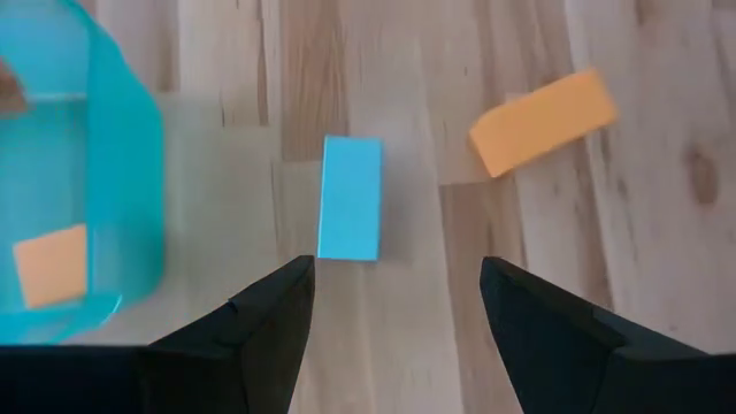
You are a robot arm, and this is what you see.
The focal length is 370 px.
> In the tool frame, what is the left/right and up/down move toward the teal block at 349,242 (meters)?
0.021 m left; 0.021 m down
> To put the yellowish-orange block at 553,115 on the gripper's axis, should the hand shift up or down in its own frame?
up
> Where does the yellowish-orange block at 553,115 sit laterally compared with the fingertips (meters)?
0.078 m right
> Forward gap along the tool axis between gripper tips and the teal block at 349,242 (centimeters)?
about 6.8 cm
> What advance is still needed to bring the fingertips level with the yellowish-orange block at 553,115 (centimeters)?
about 8.7 cm
